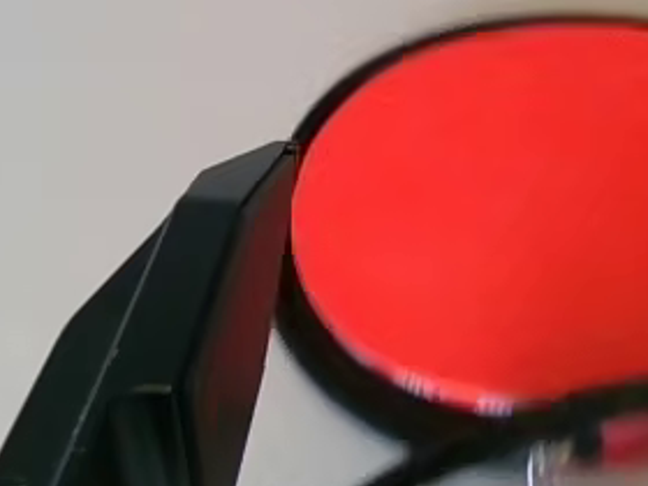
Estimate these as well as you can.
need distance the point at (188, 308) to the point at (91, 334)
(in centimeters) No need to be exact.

Approximately 1 cm.

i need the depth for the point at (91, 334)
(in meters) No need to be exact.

Close to 0.09 m.

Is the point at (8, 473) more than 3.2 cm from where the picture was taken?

yes

